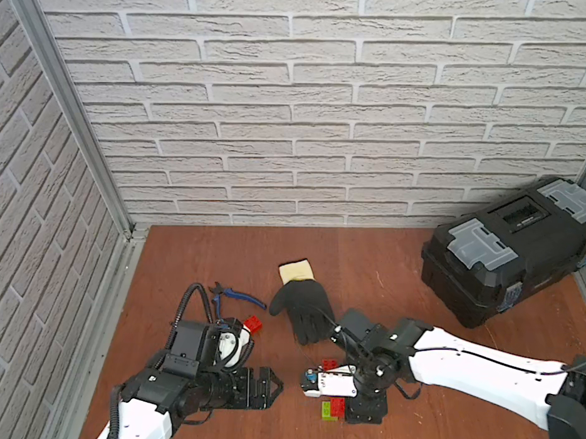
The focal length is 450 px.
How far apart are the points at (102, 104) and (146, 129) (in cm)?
10.0
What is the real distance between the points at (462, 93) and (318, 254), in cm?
50.8
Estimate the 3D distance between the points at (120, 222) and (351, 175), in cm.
63.5
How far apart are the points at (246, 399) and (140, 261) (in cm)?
62.5
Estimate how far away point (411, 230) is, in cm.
123.5
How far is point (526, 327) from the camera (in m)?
1.040
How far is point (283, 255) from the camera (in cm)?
118.3
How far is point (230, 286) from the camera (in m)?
1.089
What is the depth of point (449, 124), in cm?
104.1
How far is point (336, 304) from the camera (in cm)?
107.9
